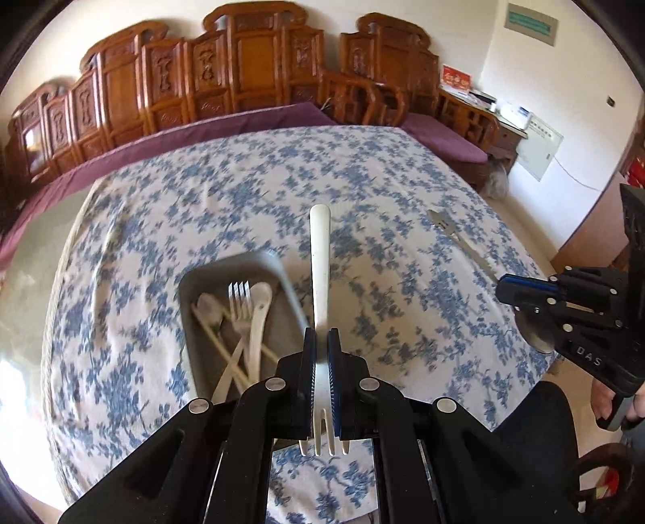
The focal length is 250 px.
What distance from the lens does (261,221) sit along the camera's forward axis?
386 millimetres

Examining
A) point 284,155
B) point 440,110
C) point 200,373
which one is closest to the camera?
point 200,373

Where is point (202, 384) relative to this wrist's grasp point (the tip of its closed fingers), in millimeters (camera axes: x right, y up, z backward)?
(-116, -72, -73)

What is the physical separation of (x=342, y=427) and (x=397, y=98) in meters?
1.014

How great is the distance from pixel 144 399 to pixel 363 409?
0.281 meters

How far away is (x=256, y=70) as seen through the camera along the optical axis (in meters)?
0.885

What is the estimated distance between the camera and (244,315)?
26.7 cm

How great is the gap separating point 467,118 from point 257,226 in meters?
1.446

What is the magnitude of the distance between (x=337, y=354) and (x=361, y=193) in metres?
0.410

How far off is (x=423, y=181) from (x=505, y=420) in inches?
19.95

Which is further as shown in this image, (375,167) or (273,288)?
(375,167)

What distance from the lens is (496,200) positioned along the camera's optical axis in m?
1.500

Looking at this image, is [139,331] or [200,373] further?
[139,331]

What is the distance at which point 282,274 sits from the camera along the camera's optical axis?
28.1cm

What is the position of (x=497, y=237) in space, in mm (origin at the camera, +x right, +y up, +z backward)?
(382, 81, -437)

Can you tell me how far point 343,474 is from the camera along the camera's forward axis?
0.633 ft

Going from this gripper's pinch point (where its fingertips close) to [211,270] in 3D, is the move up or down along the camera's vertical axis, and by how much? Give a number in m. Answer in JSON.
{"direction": "up", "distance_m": 0.039}

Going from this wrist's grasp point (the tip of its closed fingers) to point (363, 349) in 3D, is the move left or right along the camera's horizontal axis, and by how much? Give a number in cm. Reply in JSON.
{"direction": "right", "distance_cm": 4.9}

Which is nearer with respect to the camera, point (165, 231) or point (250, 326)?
point (250, 326)

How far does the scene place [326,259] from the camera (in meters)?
0.151

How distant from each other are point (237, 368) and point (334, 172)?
1.383 feet

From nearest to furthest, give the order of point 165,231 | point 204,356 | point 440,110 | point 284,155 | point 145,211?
point 204,356 → point 165,231 → point 145,211 → point 284,155 → point 440,110

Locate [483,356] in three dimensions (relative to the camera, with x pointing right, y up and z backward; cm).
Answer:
(22.8, -11.5, -28.1)

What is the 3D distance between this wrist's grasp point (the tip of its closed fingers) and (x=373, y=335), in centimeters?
17.7

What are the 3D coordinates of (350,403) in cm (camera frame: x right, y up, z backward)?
(0.9, -4.2, -7.3)

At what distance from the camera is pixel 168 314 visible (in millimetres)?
277

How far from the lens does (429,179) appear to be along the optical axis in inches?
20.89
